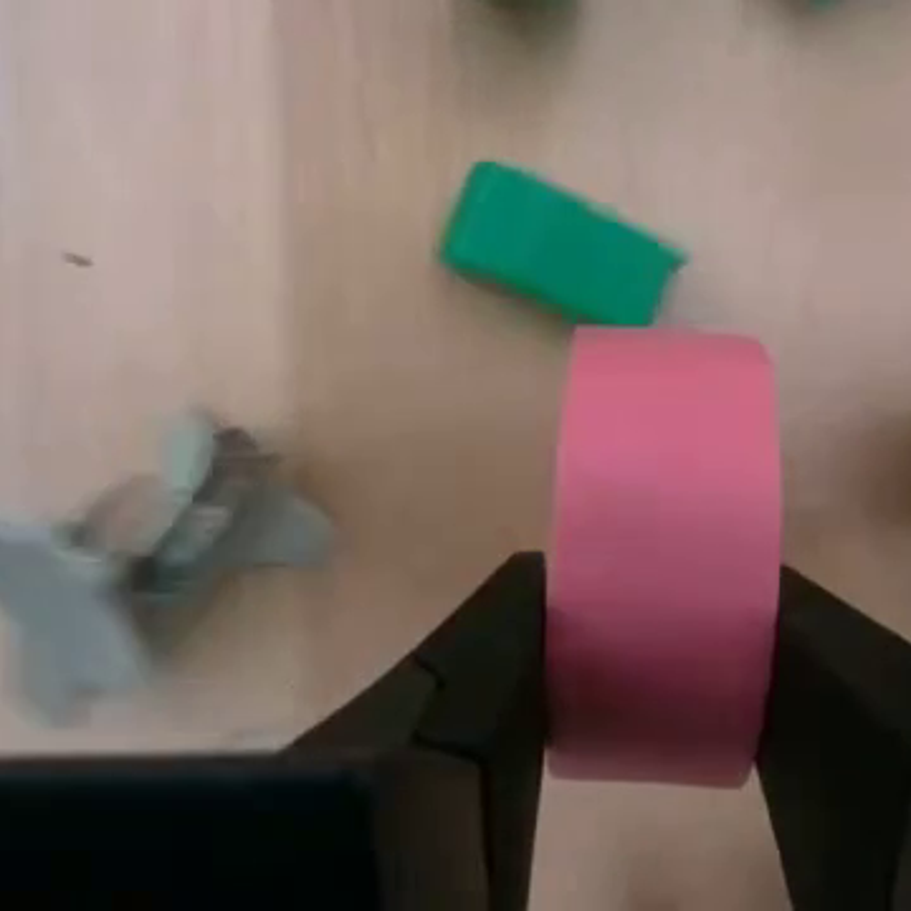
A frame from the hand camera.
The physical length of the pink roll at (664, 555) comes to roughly 2.1 inches.
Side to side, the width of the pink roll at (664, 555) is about 0.9 inches.
